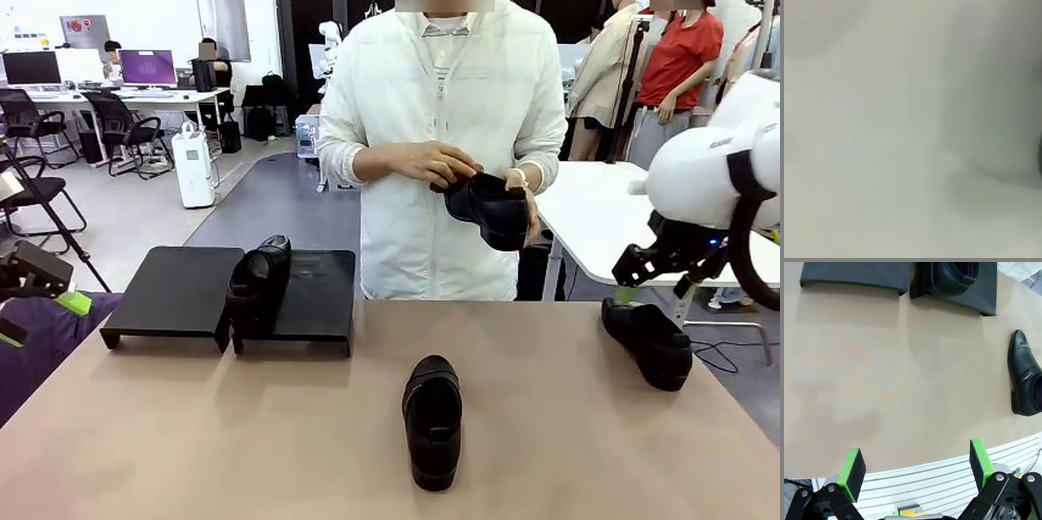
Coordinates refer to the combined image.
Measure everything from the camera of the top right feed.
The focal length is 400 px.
(1) please estimate depth for point <872, 33>
Use a full sentence.
Solution: Point <872, 33> sits 33.7 cm from the camera.
(2) please estimate depth for point <1005, 6>
Use a full sentence.
Solution: Point <1005, 6> sits 32.4 cm from the camera.
(3) please estimate depth for point <837, 107>
Use a full sentence.
Solution: Point <837, 107> sits 34.2 cm from the camera.
(4) please estimate depth for point <790, 183>
Use a full sentence.
Solution: Point <790, 183> sits 35.0 cm from the camera.
(5) please estimate depth for point <831, 238>
Use a full sentence.
Solution: Point <831, 238> sits 34.7 cm from the camera.
(6) please estimate depth for point <938, 234>
Use a full sentence.
Solution: Point <938, 234> sits 33.6 cm from the camera.
(7) Please tell me the depth of point <1024, 196> as seen from the camera. Use a full sentence.
Solution: From the lens, point <1024, 196> is about 32.7 cm away.
